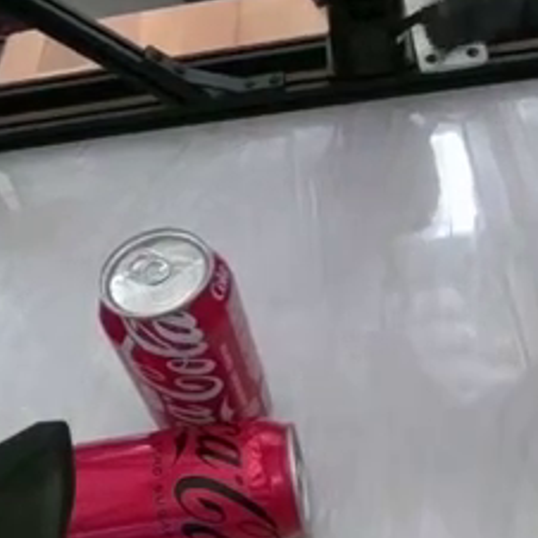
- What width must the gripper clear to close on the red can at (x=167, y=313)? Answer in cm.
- 6.0 cm
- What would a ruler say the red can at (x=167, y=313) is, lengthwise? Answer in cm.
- 9.1 cm
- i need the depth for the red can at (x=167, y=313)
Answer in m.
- 0.329 m
